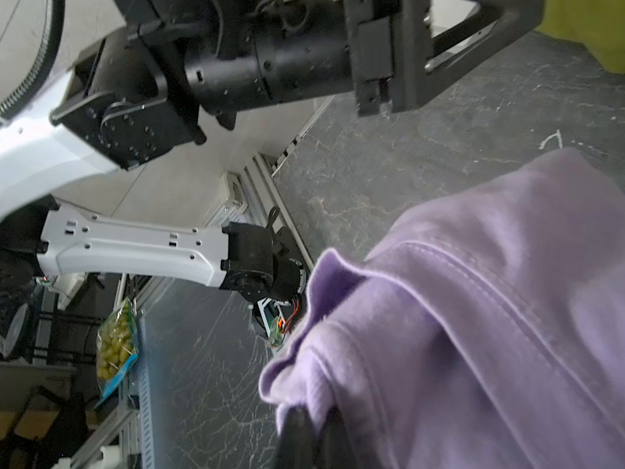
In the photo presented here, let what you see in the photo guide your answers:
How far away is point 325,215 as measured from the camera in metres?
0.569

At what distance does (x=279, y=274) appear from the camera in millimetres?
501

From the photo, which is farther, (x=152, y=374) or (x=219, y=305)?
(x=152, y=374)

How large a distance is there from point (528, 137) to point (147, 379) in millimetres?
797

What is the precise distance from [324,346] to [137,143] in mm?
198

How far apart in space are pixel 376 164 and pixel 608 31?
287 millimetres

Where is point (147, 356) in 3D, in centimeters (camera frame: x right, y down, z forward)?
(-36.6, 25.1, 78.5)

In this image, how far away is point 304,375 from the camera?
0.094 meters

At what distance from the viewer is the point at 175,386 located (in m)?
0.682

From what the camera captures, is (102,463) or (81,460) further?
(81,460)

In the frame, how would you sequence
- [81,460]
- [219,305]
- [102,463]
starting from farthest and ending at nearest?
[81,460] > [102,463] > [219,305]

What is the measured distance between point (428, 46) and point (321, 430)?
6.79 inches

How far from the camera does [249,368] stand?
571 millimetres

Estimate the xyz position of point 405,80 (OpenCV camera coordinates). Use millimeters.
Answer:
(49, -77, 184)

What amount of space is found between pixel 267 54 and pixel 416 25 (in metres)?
0.083

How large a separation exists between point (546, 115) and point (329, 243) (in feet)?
1.044

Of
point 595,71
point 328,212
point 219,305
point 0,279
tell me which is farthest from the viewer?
point 219,305

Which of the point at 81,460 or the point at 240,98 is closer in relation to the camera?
the point at 240,98

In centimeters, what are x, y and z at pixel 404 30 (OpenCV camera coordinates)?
(4.6, -9.6, 17.1)

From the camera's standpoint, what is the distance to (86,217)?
38.3cm

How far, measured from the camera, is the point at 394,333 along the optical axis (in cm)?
10.6

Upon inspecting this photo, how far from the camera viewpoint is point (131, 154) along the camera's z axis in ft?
0.777

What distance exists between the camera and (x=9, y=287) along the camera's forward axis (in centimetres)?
35.6
